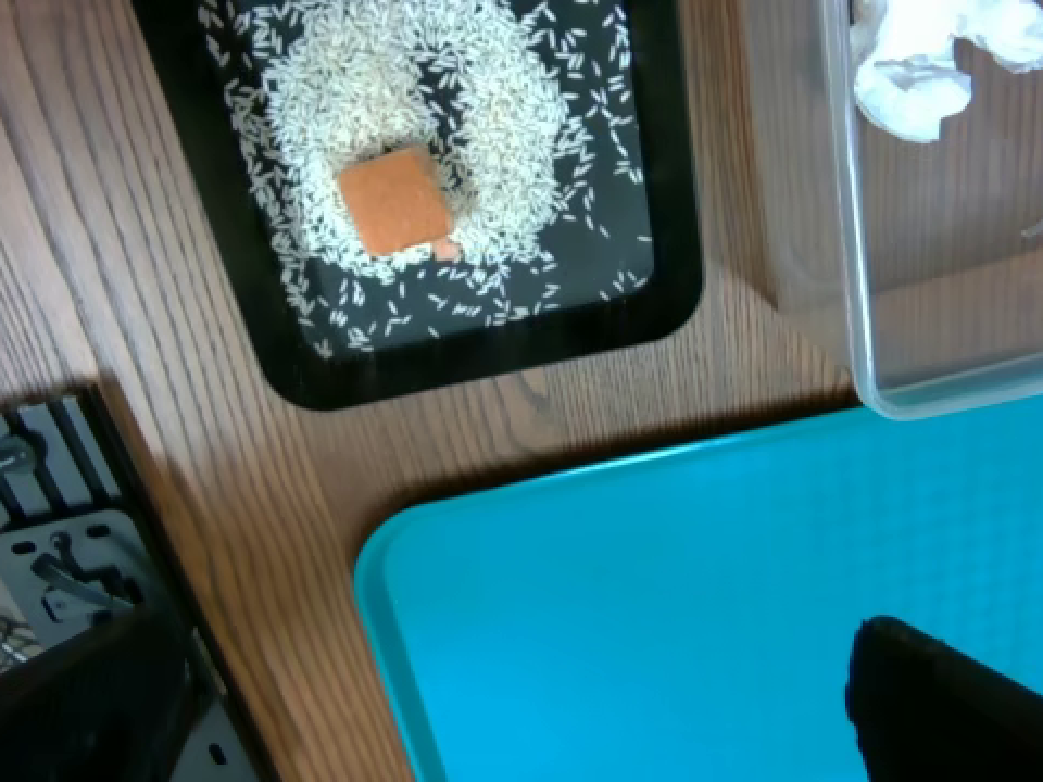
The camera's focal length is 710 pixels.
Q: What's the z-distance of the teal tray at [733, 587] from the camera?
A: 39.8 cm.
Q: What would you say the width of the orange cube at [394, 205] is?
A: 3.5 cm.
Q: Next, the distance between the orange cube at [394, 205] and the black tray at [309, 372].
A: 9.0 cm.
